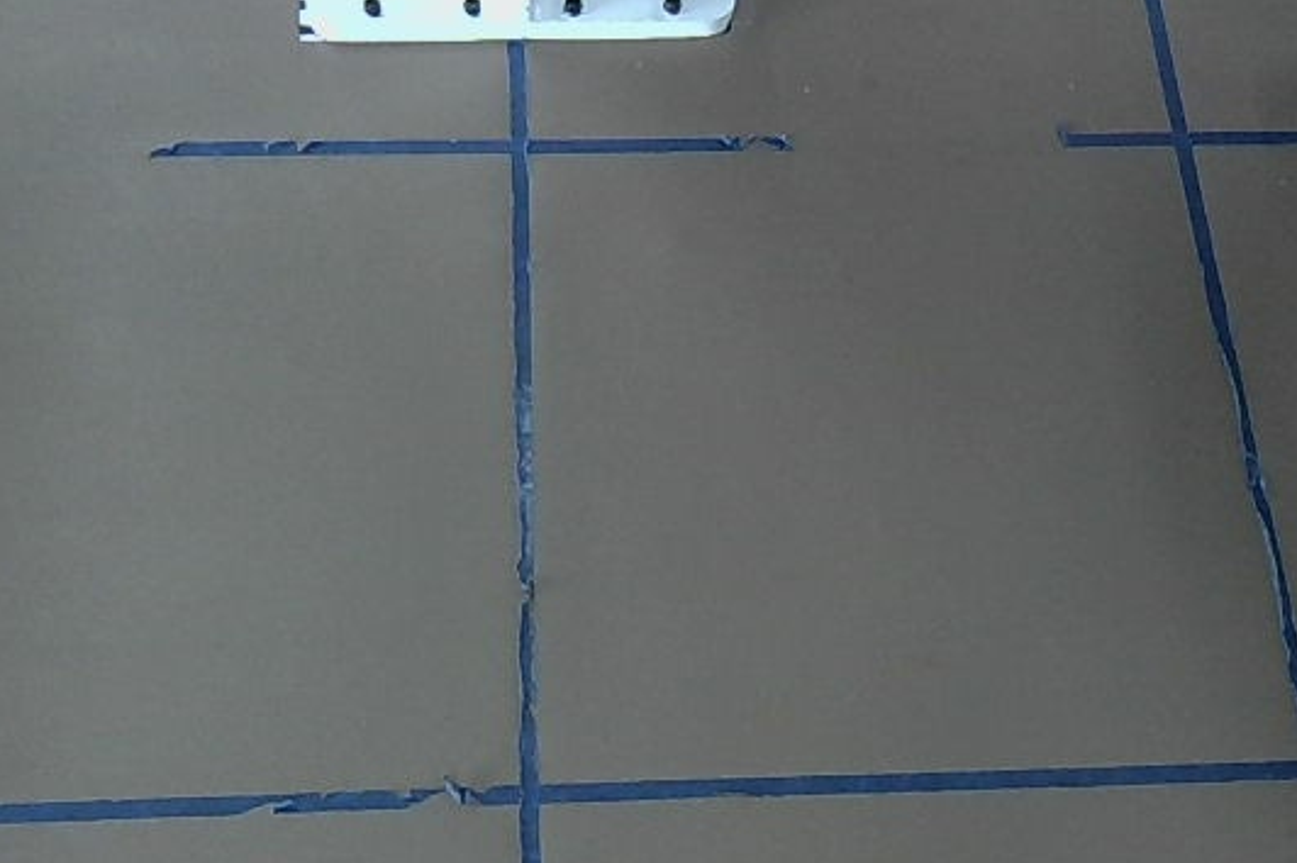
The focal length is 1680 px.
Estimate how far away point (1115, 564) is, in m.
0.906
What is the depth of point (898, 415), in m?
0.932
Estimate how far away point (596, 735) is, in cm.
84.6
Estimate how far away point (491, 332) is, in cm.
94.3
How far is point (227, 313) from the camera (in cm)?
94.3
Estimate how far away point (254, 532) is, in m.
0.887
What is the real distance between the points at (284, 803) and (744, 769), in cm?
22.9
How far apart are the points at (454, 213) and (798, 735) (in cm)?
36.7
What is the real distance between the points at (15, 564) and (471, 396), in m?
0.255
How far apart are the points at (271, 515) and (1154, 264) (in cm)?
52.5
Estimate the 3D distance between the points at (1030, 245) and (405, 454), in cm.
38.3
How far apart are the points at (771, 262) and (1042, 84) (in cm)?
21.7
